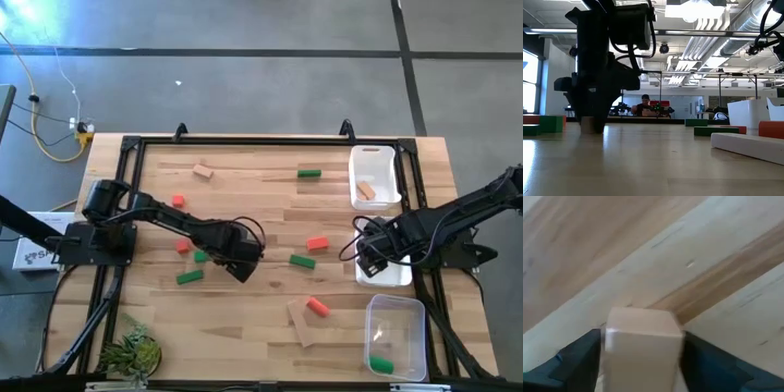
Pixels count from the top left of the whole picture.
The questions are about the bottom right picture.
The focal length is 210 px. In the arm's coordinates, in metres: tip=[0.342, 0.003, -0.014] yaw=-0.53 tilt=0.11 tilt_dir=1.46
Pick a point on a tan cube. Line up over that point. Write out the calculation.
Tan cube: at (643, 353)
Where the gripper would land: (643, 340)
Gap right in the image ≈ -0.001 m
Gap up in the image ≈ 0.005 m (measured in the arm's xy plane; from this camera angle, the point appears below the landing spot)
Image right, in the arm's axes = (cos(yaw), sin(yaw)) = (cos(-0.53), sin(-0.53)) = (0.863, -0.506)
Image up, in the arm's axes = (-sin(yaw), cos(yaw)) = (0.506, 0.863)
Move = gap right · image right + gap up · image up = -0.001 · (0.863, -0.506) + 0.005 · (0.506, 0.863) = (0.002, 0.005) m
Goal = tip + move = (0.342, 0.003) + (0.002, 0.005) = (0.344, 0.008) m
Distance to move = √(0.002² + 0.005²) = 0.005 m
Lined up to begin with (within 0.02 m)? 0.005 < 0.02, so yes
